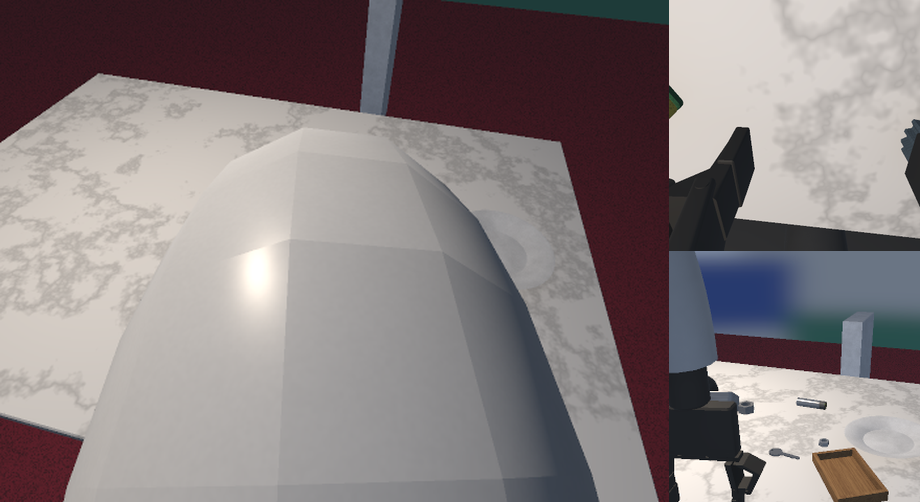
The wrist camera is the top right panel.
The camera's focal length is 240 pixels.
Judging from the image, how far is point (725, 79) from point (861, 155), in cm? Close to 9.0 centimetres.
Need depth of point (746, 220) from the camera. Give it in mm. Point (746, 220) sits about 453 millimetres away.
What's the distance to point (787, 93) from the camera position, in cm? 12.4 centimetres from the camera.
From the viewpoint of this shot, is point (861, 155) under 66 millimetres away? No
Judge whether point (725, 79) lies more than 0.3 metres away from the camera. No
